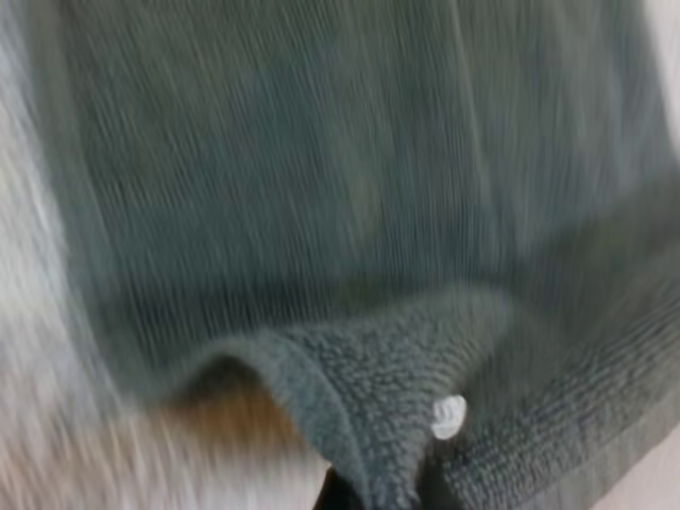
(1) From the camera, how far is the spot at pixel (128, 89)?
Solution: The depth is 9.9 cm.
(2) Estimate the distance from the camera to the spot at pixel (80, 326).
Solution: About 9.4 cm.
(3) Depth to the spot at pixel (100, 139), please.
Solution: 9.7 cm.
(4) What distance separates the spot at pixel (176, 176) from the camera?
Solution: Around 10.4 cm.
(5) Roughly how far is the spot at pixel (139, 273) from the spot at pixel (100, 139) in the actual scene?
Solution: They're about 2.1 cm apart.
(6) Not the pixel distance, the real one: how far is the spot at pixel (149, 159) from the spot at pixel (176, 176)?
Solution: Roughly 0.5 cm.
(7) Where along the depth axis is the spot at pixel (86, 319), counting from the camera?
Solution: Depth: 9.4 cm.
